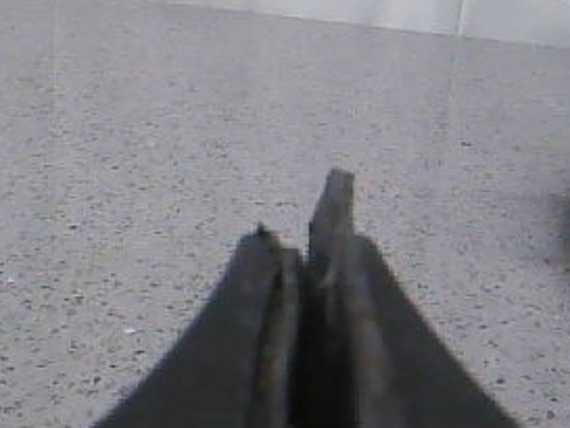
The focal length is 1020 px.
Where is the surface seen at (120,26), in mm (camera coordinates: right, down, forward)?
(-116, -131, 709)

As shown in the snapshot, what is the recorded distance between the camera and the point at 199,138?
1.670 ft

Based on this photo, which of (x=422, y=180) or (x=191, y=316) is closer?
(x=191, y=316)

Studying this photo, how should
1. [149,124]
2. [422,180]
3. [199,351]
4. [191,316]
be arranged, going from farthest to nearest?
[149,124] → [422,180] → [191,316] → [199,351]

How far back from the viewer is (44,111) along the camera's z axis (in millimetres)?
529

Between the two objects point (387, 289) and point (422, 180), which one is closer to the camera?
point (387, 289)

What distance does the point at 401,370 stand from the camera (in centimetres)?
9.1

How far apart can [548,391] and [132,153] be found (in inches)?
9.23

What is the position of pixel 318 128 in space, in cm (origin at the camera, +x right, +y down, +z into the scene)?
(1.8, -4.5, 54.2)

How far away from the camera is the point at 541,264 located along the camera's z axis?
16.10 inches

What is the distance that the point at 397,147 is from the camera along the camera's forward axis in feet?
1.721

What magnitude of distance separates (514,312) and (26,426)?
0.568 ft

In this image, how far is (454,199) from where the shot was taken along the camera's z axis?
1.523 ft

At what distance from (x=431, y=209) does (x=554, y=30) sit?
1.238 feet

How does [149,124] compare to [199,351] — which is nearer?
[199,351]

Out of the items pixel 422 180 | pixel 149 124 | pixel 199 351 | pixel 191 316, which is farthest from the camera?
pixel 149 124

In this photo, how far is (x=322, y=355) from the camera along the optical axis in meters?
0.112

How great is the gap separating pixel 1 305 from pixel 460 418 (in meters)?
0.285

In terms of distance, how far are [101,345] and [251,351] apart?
242 mm

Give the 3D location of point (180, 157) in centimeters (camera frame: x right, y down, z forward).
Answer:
(-4.9, -2.7, 48.6)

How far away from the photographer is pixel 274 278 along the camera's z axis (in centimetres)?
11.5

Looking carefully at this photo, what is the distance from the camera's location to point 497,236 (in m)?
0.429

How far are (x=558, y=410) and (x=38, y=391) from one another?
15.3 cm
